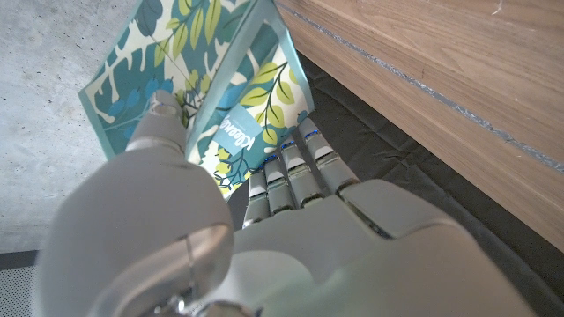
camera range to the spot at pixel (436, 86): 30 centimeters
the spot at pixel (414, 92) → the spot at pixel (436, 86) length: 6 centimeters
the spot at pixel (419, 175) depth value: 53 centimeters
front-most of the spot at pixel (379, 55), the spot at pixel (414, 14): the spot at pixel (414, 14)
closer one (the spot at pixel (414, 92), the spot at pixel (426, 187)): the spot at pixel (414, 92)
camera depth of the spot at pixel (500, 99): 23 centimeters
estimated 3D distance, the spot at pixel (500, 99) to the spot at pixel (414, 14): 13 centimeters
